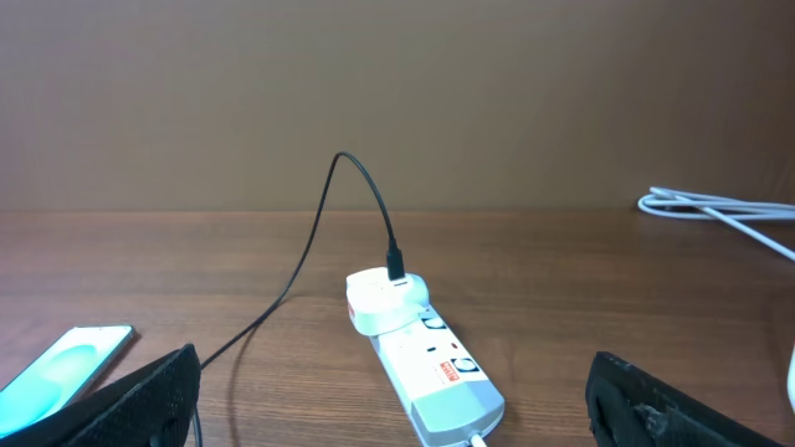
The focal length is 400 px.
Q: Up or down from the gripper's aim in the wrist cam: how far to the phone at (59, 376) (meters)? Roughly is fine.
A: 0.19 m down.
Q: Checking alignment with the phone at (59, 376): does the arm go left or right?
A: Left.
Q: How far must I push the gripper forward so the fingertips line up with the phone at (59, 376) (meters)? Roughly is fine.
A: 0.18 m.
